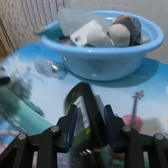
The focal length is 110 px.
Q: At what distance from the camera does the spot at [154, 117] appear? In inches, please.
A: Looks like 5.8 inches.
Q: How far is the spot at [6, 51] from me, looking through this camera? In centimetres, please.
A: Close to 161.2 centimetres.
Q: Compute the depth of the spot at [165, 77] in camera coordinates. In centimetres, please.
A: Roughly 20.1 centimetres.
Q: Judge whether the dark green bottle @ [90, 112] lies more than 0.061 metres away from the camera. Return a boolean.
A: True
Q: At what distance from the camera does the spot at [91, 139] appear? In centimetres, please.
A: 10.9 centimetres from the camera.
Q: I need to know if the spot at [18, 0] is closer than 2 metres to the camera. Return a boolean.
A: True
